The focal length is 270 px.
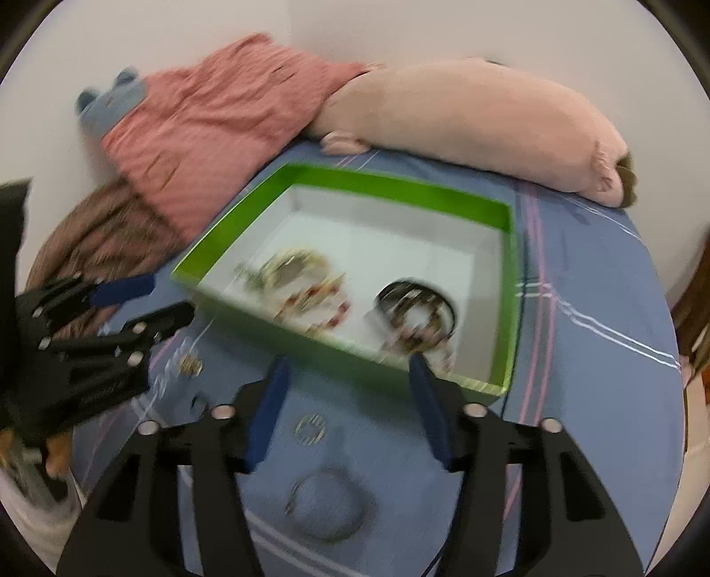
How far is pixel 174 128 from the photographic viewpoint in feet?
1.008

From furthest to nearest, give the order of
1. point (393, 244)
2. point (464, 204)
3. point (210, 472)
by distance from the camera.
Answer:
point (393, 244) → point (464, 204) → point (210, 472)

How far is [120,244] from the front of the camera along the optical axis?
27.4cm

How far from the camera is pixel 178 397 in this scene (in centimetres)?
21.0

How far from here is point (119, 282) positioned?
149 millimetres

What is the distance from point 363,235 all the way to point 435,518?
30.5cm

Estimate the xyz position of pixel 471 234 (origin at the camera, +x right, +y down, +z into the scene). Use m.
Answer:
(0.139, -0.064, 0.288)

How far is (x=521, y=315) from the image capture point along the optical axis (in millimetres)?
243

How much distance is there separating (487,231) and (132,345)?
33.1cm

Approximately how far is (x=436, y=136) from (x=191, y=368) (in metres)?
0.485

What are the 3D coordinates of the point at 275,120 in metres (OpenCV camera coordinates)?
(-0.141, -0.319, 0.430)

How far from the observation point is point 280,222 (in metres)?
0.349

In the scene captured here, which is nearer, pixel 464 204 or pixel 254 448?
pixel 254 448

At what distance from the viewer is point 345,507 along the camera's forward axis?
152 millimetres

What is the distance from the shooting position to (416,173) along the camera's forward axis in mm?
424

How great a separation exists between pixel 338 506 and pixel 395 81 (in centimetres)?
61.6

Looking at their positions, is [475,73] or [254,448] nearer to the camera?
[254,448]
